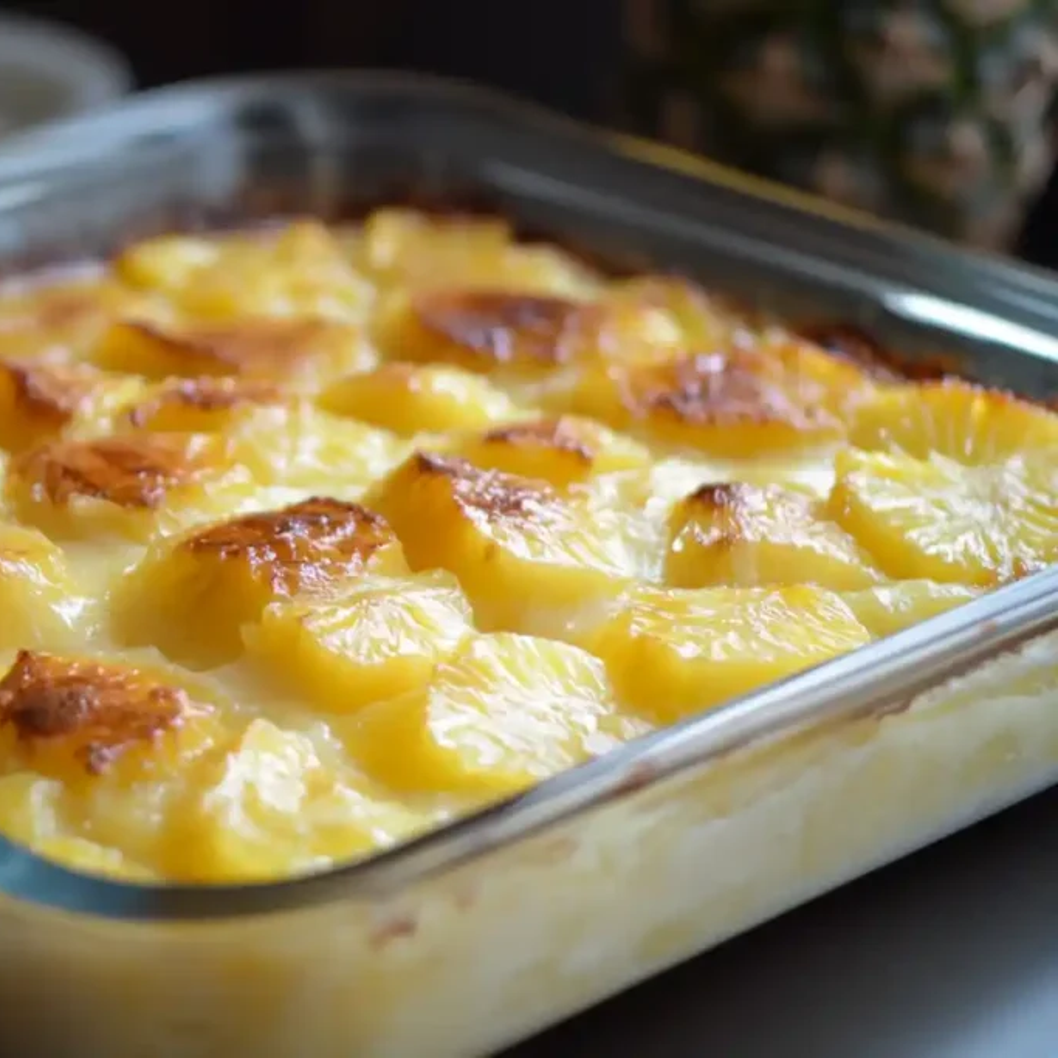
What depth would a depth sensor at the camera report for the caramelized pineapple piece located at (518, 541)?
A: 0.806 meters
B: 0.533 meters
B
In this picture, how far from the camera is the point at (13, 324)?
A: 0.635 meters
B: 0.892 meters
A
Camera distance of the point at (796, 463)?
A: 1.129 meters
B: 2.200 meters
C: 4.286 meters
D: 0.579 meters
D
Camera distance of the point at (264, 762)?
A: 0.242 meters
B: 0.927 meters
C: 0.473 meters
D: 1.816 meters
C
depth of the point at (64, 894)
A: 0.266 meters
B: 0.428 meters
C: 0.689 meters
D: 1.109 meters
B
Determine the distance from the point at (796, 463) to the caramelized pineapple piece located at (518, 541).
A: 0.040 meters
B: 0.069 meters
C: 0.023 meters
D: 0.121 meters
B
